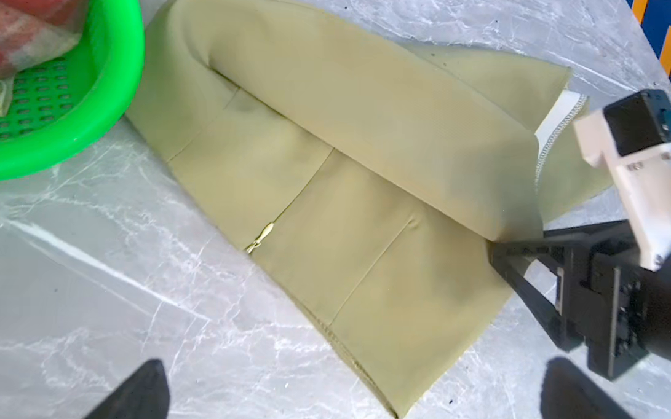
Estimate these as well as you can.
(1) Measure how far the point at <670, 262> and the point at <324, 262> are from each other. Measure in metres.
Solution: Close to 0.216 metres.
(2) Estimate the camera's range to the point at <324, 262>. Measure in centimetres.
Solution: It's 31.8 centimetres away.
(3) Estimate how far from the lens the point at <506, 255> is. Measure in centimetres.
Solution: The depth is 30.8 centimetres.
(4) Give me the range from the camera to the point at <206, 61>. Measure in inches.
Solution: Close to 11.8 inches.
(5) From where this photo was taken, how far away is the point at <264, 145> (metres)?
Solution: About 0.307 metres.
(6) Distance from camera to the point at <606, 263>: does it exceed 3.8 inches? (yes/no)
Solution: Yes
